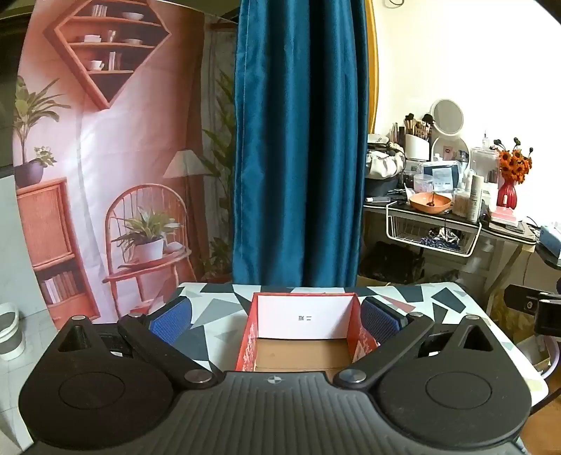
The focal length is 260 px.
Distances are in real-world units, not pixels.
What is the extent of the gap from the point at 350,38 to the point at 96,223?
1194 mm

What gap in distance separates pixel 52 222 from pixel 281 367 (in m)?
0.934

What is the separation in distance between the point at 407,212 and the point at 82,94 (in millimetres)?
1317

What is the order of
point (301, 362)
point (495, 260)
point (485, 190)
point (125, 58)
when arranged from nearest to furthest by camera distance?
point (301, 362)
point (125, 58)
point (485, 190)
point (495, 260)

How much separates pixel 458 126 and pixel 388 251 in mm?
756

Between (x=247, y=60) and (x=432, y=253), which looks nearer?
(x=247, y=60)

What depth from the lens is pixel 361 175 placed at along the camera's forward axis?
0.886 metres

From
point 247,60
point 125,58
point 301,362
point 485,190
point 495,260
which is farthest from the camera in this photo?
point 495,260

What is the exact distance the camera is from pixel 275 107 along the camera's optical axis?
2.152ft

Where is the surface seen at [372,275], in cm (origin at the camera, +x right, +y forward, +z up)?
(45.9, 119.0, -18.5)

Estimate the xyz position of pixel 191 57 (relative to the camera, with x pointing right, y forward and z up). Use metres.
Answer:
(-0.418, 1.013, 0.882)

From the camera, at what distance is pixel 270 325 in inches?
23.20

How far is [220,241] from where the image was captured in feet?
4.680

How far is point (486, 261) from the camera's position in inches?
43.04

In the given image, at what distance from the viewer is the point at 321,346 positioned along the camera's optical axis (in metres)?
0.574

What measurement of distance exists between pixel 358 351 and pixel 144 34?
4.576ft

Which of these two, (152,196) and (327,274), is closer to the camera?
(327,274)

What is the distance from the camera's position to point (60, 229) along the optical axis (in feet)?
2.431

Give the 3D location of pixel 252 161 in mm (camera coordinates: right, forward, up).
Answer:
(-69, 715, 215)

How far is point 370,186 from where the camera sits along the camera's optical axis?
987 millimetres

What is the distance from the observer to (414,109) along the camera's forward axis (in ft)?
3.610

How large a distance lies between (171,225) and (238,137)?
66.7 cm

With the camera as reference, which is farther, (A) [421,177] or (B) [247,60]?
(A) [421,177]
